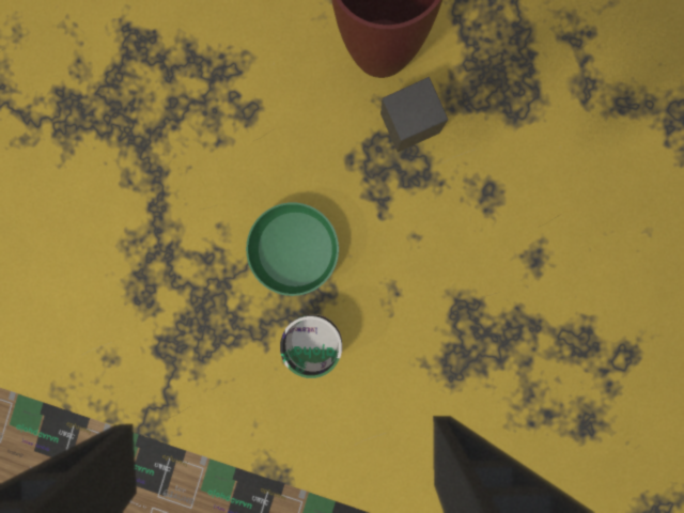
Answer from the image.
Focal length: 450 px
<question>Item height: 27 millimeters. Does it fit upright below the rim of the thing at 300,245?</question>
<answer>no</answer>
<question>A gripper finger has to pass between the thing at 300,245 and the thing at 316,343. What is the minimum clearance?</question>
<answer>14 millimeters</answer>
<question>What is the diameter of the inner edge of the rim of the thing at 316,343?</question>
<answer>36 millimeters</answer>
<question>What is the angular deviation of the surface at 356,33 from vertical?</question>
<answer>1 deg</answer>
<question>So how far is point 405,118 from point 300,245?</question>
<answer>107 millimeters</answer>
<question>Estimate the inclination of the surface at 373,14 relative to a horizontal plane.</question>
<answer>76 deg</answer>
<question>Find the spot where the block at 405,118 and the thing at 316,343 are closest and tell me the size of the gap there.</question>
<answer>120 millimeters</answer>
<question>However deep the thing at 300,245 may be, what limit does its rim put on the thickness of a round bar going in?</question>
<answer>59 millimeters</answer>
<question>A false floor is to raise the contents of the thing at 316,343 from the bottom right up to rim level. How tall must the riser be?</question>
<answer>24 millimeters</answer>
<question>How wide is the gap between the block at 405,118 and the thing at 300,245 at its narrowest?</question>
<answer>65 millimeters</answer>
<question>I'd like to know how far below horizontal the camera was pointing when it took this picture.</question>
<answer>87 deg</answer>
